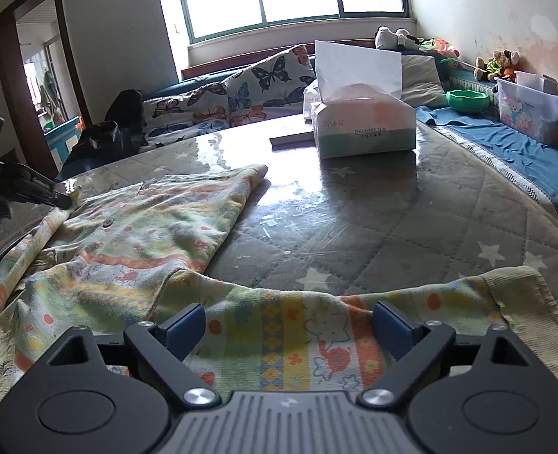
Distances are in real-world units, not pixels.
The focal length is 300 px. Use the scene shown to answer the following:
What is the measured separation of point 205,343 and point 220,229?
0.365ft

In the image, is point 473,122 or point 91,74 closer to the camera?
point 473,122

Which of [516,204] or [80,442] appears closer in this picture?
[80,442]

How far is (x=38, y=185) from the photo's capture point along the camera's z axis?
29.6 centimetres

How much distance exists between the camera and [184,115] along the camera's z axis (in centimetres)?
176.3

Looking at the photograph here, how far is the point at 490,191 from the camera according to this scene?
0.791 feet

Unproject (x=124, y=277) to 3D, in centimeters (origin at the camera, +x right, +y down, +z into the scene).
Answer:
(-12.8, 4.0, 22.6)

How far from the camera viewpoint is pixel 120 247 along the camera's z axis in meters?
0.27

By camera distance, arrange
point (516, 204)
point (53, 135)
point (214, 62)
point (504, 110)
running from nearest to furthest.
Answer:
1. point (516, 204)
2. point (504, 110)
3. point (214, 62)
4. point (53, 135)

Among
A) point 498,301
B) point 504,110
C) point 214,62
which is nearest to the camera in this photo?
point 498,301

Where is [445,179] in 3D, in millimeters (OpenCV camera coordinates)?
(168, -49, 273)

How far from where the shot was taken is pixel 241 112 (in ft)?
5.79

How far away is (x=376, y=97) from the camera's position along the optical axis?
335 mm

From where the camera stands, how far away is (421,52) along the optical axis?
5.697ft

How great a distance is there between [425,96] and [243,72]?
112.8 cm

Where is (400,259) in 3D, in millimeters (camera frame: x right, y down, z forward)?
(83, 22, 195)

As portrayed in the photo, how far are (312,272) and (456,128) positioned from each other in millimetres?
1400

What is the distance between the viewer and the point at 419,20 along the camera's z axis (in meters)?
2.11

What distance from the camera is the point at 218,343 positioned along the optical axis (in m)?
0.16

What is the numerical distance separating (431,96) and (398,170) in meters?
1.68

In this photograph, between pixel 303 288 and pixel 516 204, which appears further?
pixel 516 204

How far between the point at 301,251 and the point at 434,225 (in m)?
0.11

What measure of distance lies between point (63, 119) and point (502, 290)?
15.339 ft
